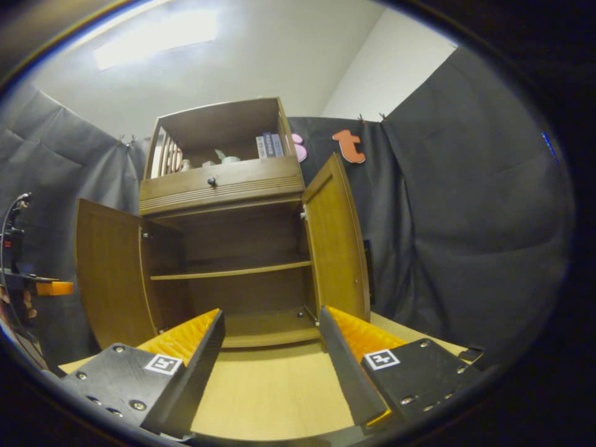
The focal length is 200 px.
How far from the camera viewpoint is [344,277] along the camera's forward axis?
39.1cm

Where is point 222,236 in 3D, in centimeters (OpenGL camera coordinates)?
(-35.8, -6.9, -89.8)

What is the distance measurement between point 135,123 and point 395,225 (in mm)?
3244

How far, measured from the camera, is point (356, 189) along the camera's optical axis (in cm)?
112.9

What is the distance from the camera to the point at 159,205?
0.530m

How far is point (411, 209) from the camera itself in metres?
1.094

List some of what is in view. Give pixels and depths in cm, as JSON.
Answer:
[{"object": "shoe cabinet", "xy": [221, 184], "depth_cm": 58.6}]

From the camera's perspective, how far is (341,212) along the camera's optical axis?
37.5 cm

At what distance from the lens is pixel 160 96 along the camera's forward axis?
1514mm

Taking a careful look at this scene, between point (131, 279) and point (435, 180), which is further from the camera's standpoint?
point (435, 180)

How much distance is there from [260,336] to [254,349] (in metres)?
0.105

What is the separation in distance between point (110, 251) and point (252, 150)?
925 mm

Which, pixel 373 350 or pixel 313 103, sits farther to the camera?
pixel 313 103

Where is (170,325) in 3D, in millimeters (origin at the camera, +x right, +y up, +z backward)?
(-468, -443, -548)

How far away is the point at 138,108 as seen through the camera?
1500 millimetres

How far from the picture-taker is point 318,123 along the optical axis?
1243mm

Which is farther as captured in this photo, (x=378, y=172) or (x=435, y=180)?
(x=378, y=172)

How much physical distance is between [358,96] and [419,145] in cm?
125.3
